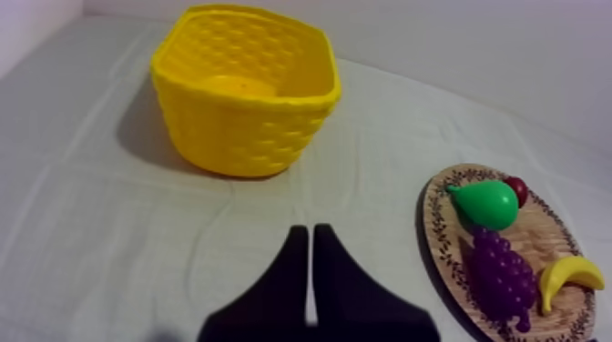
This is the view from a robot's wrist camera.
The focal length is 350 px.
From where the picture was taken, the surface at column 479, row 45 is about 66 centimeters away.
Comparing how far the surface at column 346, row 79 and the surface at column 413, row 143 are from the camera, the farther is the surface at column 346, row 79.
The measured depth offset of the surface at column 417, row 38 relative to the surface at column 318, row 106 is 35 centimeters.
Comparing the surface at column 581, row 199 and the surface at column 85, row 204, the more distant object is the surface at column 581, row 199.
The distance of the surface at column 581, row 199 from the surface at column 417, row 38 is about 50 centimeters.
